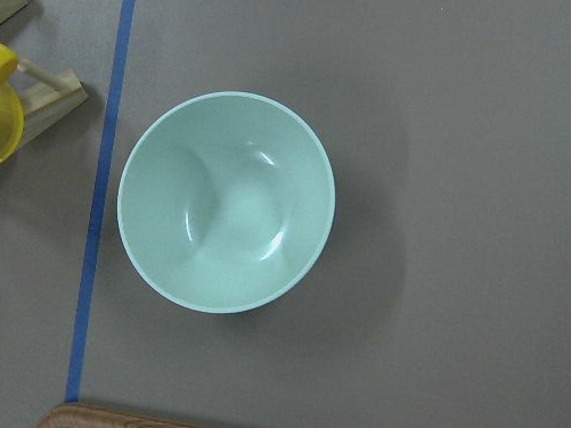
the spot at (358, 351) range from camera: 348 millimetres.
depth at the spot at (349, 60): 377 millimetres.
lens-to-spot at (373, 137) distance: 366 millimetres.
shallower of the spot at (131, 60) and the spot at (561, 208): The spot at (561, 208).
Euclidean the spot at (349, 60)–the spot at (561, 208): 176 millimetres.
